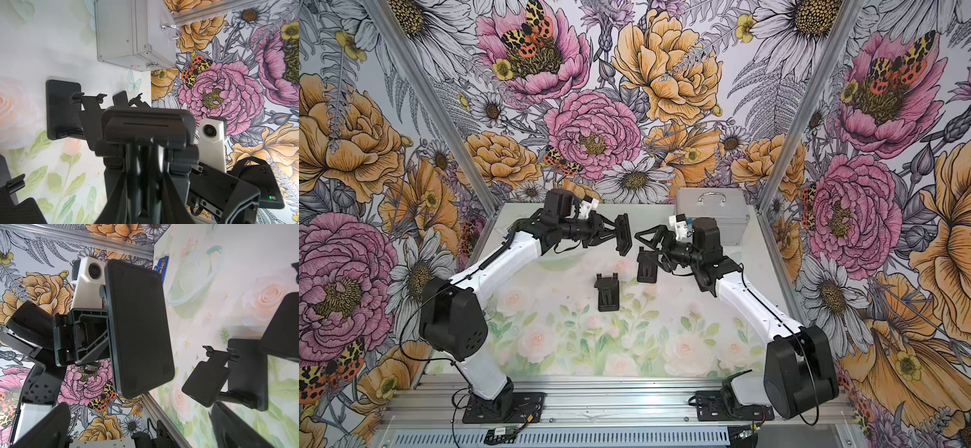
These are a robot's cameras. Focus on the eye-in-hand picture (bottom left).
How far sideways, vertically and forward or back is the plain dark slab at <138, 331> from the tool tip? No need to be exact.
2 millimetres to the left, 20 millimetres up and 56 millimetres forward, gripper frame.
